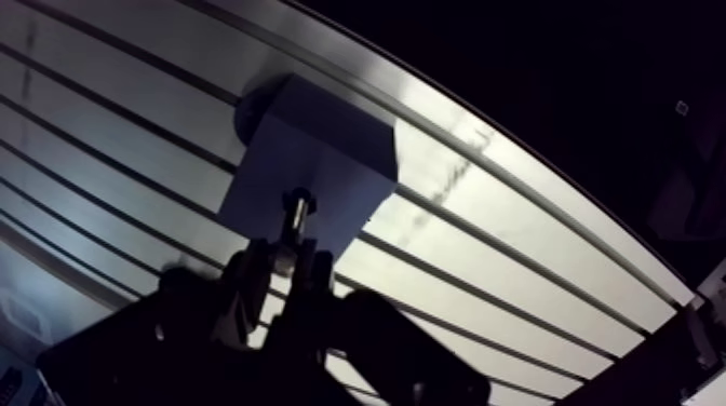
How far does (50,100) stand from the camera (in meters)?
0.262

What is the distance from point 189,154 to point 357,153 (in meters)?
0.145

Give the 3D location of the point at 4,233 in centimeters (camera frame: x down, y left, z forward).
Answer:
(2.2, 40.8, 34.7)

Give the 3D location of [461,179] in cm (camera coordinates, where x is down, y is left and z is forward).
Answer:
(-2.4, -7.2, 28.3)

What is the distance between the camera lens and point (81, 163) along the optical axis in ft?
0.969

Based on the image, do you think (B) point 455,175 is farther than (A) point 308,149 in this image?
Yes

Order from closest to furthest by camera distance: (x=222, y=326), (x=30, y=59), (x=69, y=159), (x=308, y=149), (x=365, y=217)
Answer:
(x=222, y=326) → (x=308, y=149) → (x=365, y=217) → (x=30, y=59) → (x=69, y=159)

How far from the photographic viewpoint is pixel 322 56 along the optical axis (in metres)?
0.241

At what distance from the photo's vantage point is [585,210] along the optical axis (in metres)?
0.289

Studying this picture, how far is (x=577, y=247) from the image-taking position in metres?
0.311

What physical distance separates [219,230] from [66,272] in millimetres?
220

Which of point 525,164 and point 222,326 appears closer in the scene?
point 222,326

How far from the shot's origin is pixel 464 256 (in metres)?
0.323

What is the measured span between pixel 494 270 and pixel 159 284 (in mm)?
303

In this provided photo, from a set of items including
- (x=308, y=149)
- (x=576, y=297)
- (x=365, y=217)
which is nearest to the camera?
(x=308, y=149)

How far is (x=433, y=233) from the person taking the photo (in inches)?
12.31

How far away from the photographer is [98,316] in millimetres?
395

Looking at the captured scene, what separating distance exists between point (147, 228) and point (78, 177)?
0.081 meters

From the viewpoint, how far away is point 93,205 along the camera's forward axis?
12.62 inches

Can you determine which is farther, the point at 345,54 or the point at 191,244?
the point at 191,244

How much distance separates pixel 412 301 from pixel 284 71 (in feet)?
0.720

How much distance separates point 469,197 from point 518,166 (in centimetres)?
4.2

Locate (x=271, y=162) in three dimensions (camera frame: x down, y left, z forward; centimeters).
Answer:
(-2.6, 4.4, 20.7)
